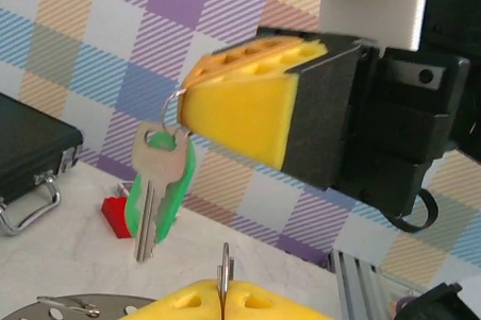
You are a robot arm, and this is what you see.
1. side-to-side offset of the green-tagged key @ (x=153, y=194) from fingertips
left 0.023 m
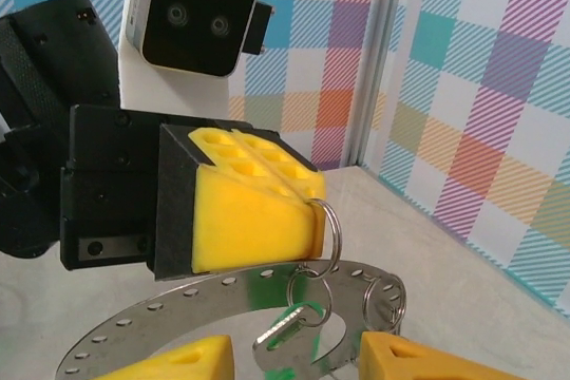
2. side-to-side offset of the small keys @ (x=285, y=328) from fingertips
left 0.003 m
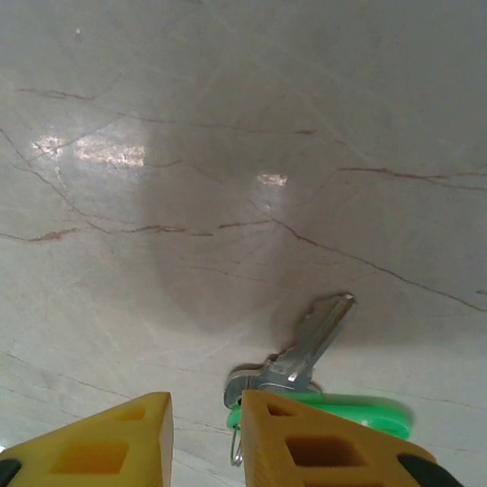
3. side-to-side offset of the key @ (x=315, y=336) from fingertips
right 0.025 m
